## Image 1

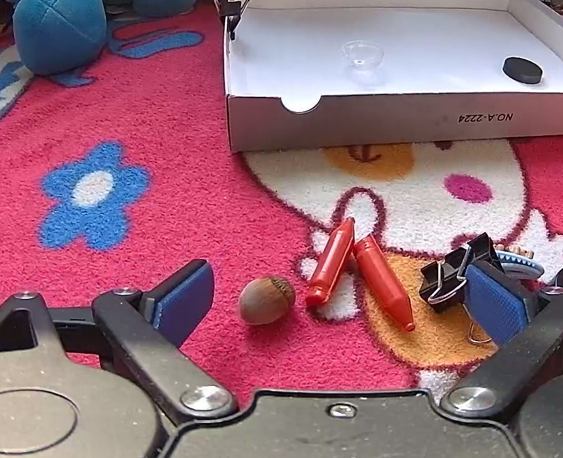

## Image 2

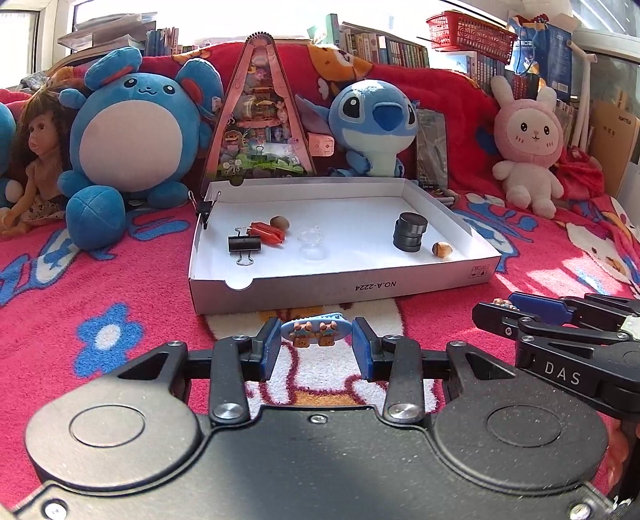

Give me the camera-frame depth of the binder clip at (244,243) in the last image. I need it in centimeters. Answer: About 29.2 centimeters.
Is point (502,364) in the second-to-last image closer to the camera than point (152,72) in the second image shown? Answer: Yes.
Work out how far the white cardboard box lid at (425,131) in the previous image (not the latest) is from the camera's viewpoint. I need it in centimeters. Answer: About 24.5 centimeters.
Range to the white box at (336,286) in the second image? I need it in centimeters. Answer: About 23.5 centimeters.
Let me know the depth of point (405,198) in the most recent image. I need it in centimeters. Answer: About 45.8 centimeters.
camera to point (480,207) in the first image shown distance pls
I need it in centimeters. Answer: About 21.6 centimeters.
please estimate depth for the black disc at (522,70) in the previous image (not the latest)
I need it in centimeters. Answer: About 30.4 centimeters.
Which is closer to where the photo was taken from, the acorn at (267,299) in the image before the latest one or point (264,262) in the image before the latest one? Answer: The acorn at (267,299) in the image before the latest one.
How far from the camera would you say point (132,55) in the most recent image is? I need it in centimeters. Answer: About 28.1 centimeters.
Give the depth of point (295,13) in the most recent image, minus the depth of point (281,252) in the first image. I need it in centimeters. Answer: 36.2 centimeters.
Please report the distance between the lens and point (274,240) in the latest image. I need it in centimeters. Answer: About 31.0 centimeters.
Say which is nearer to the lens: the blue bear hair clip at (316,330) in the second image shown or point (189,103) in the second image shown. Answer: The blue bear hair clip at (316,330) in the second image shown.
